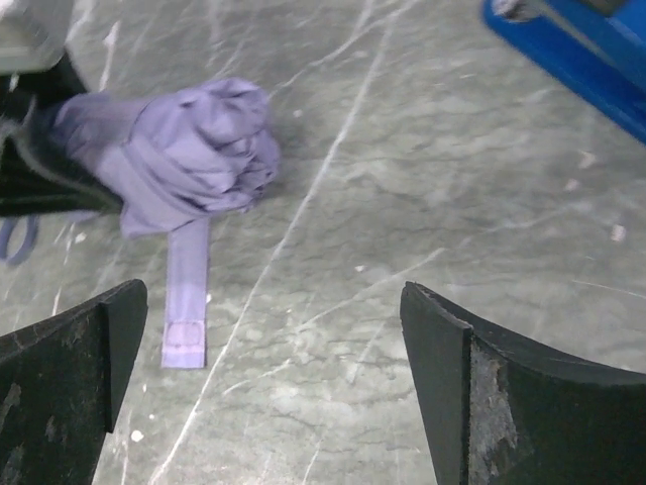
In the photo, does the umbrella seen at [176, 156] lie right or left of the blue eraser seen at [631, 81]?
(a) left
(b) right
(a)

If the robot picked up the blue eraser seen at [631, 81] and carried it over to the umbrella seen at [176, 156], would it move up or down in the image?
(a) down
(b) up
(a)

